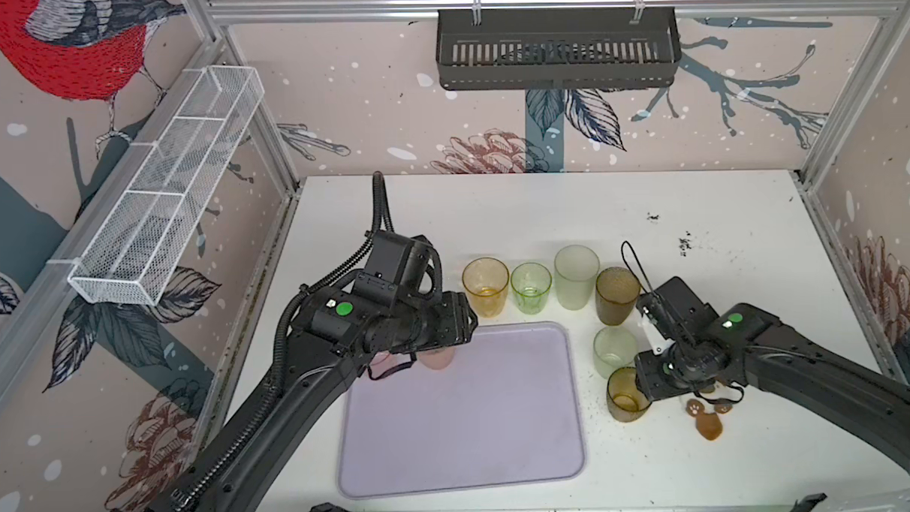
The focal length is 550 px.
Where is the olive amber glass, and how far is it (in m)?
(625, 402), 0.898 m
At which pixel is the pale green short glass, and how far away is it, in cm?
(613, 347), 93.6 cm
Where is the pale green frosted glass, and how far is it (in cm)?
(577, 266), 94.9 cm
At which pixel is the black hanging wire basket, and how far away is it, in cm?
(478, 48), 95.2 cm
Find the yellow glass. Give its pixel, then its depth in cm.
(484, 277), 98.0 cm
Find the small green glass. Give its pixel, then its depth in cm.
(531, 281), 99.7 cm
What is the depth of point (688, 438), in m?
0.864
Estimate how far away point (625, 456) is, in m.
0.848
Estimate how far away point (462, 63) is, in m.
0.938
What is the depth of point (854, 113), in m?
1.104
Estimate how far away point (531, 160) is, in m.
1.242
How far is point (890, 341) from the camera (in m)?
1.008
